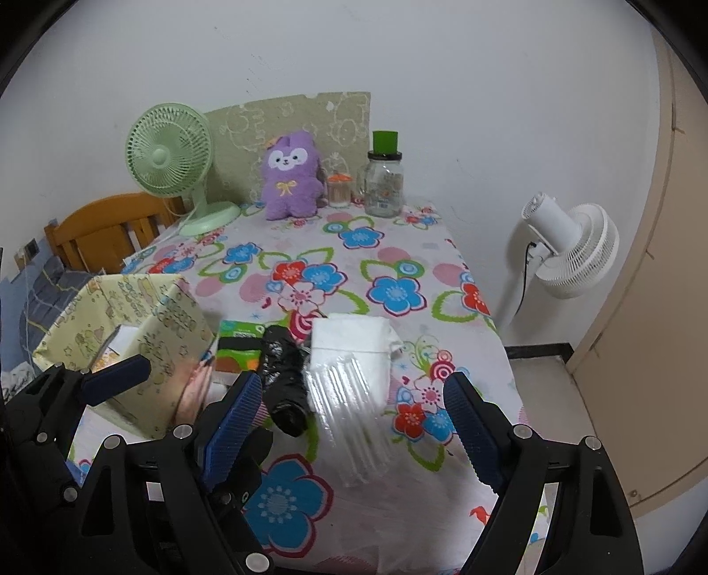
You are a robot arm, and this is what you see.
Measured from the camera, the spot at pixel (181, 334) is 23.6 centimetres away.
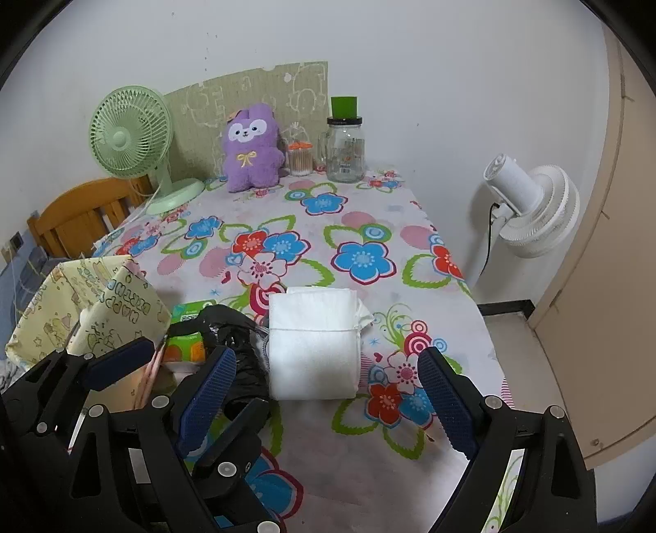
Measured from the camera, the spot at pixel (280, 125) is 53.6 centimetres away.
